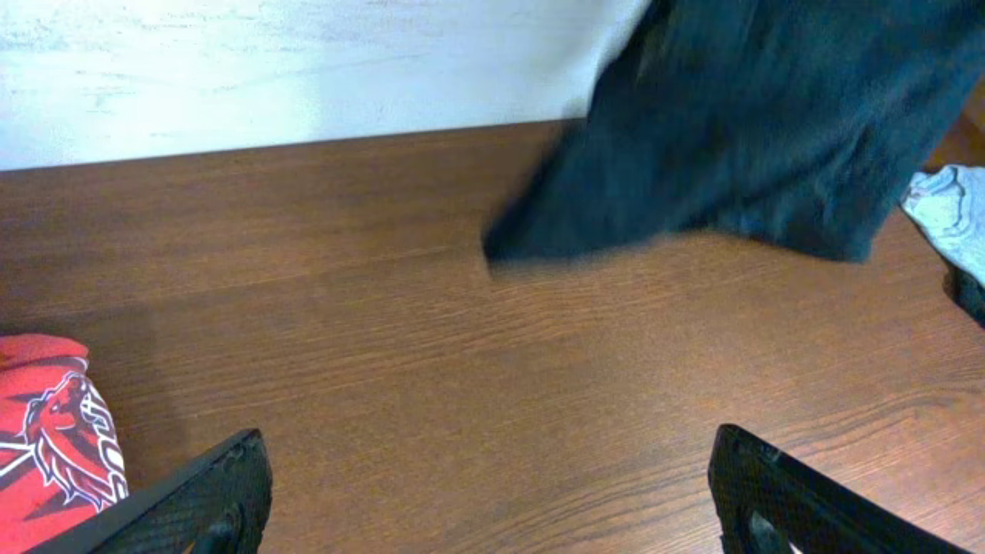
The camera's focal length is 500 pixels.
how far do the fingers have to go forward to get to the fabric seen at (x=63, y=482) 12.7 centimeters
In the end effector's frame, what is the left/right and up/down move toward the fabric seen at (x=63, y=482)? left: 24.1 centimeters / down: 15.3 centimeters
